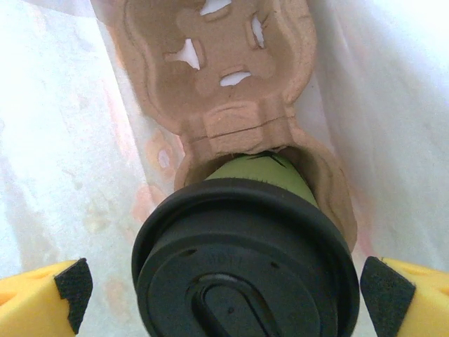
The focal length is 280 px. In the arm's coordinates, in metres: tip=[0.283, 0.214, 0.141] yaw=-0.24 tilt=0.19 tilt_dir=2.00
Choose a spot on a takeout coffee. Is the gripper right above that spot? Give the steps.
Takeout coffee: pixel (245, 267)
Spot straight below the gripper: (225, 273)
Offset right in the picture ≈ 0.007 m
Offset up in the picture ≈ 0.005 m
Picture right, in the arm's axes = (cos(yaw), sin(yaw)) = (cos(-0.24), sin(-0.24)) = (0.971, -0.238)
Picture up, in the arm's axes = (-sin(yaw), cos(yaw)) = (0.238, 0.971)
Move = offset right × picture right + offset up × picture up = 0.007 × (0.971, -0.238) + 0.005 × (0.238, 0.971) = (0.008, 0.003) m
Goal = tip + move = (0.283, 0.214) + (0.008, 0.003) = (0.291, 0.217) m
Length of the move = √(0.008² + 0.003²) = 0.009 m
Lined up (within 0.02 m)? 0.009 < 0.02, so yes
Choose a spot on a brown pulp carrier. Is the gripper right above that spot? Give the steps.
Brown pulp carrier: pixel (217, 77)
Spot straight below the gripper: (225, 273)
Offset right in the picture ≈ -0.019 m
Offset up in the picture ≈ 0.064 m
Picture right, in the arm's axes = (cos(yaw), sin(yaw)) = (cos(-0.24), sin(-0.24)) = (0.971, -0.238)
Picture up, in the arm's axes = (-sin(yaw), cos(yaw)) = (0.238, 0.971)
Move = offset right × picture right + offset up × picture up = -0.019 × (0.971, -0.238) + 0.064 × (0.238, 0.971) = (-0.003, 0.067) m
Goal = tip + move = (0.283, 0.214) + (-0.003, 0.067) = (0.280, 0.281) m
Length of the move = √((-0.003)² + 0.067²) = 0.067 m
Lined up (within 0.02 m)? 0.067 ≥ 0.02, so no
